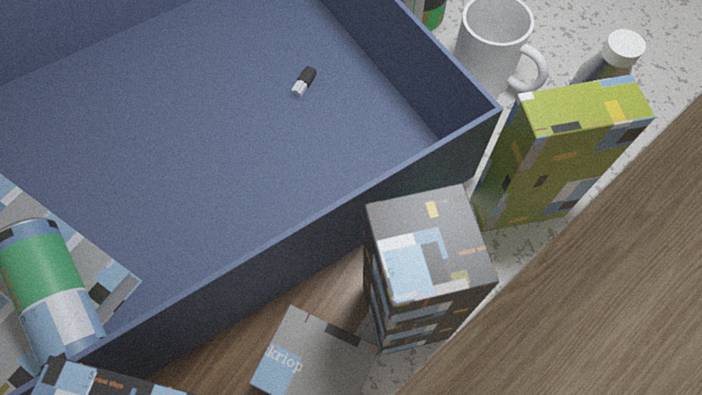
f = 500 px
Depth estimate for the plug located at (304, 81), please. I need it in centimeters. -> ~56.7 cm
The box located at (423, 267) and the mug located at (495, 56): which of them is farther from the lens? -> the mug
Estimate the distance from the camera to pixel (226, 197). I need it in centimeters. -> ~51.9 cm
How long would a straight line from the plug located at (304, 81) to the mug located at (495, 56) be, in centimeters? -> ~20.8 cm
Can you measure pixel (314, 349) to pixel (254, 281), in centimeters? -> ~8.0 cm
How far away does pixel (254, 281) sit from the point where this was shot, in centimeters? -> ~40.8 cm
distance camera pixel (299, 62)
I need it in centimeters. -> ~59.5 cm
